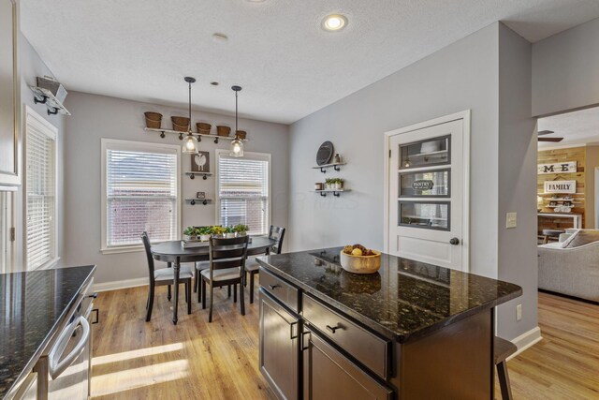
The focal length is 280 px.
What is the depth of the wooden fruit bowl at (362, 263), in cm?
167.2
